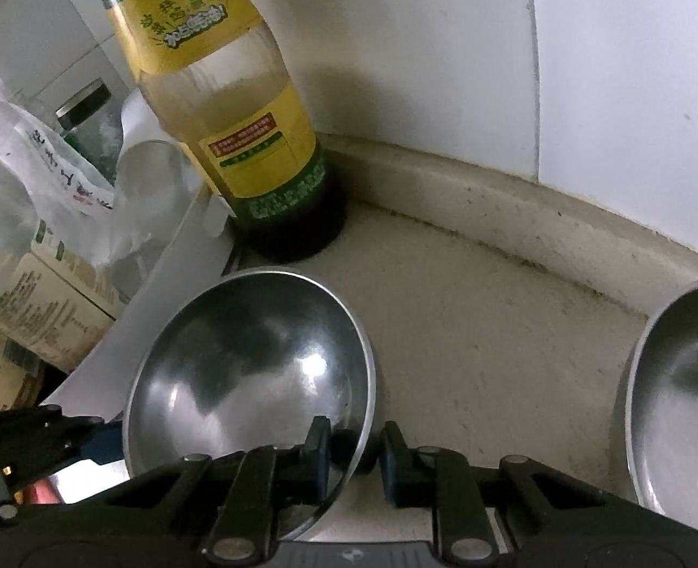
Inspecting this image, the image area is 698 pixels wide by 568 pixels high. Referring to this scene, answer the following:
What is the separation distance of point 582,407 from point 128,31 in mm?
257

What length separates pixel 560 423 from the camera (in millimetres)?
150

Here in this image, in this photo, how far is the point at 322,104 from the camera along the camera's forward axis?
0.233 metres

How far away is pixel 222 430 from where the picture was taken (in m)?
0.160

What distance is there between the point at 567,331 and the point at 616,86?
115 mm

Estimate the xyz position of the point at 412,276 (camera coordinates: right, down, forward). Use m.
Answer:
(0.035, -0.004, 0.218)

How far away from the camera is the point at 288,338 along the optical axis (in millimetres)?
166

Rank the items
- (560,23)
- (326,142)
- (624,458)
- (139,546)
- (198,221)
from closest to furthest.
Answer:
1. (139,546)
2. (624,458)
3. (560,23)
4. (198,221)
5. (326,142)

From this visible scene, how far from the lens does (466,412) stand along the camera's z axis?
167mm

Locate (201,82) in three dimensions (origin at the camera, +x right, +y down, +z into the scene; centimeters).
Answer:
(-6.4, -9.0, 15.3)

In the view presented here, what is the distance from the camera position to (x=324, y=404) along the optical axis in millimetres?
147

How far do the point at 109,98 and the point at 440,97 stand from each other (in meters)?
0.299

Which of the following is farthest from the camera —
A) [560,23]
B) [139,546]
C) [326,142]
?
[326,142]

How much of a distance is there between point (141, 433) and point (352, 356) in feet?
0.308

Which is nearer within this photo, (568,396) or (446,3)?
(446,3)

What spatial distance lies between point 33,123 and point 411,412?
1.010ft

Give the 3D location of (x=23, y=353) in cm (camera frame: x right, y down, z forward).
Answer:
(-19.5, 3.5, 18.1)

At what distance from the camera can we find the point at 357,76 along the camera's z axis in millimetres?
198

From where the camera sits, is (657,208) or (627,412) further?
(657,208)

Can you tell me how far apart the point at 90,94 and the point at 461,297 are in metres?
0.350

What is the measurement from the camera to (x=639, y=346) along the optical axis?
0.103m

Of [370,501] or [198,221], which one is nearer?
[370,501]

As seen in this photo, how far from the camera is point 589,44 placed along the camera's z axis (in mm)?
107
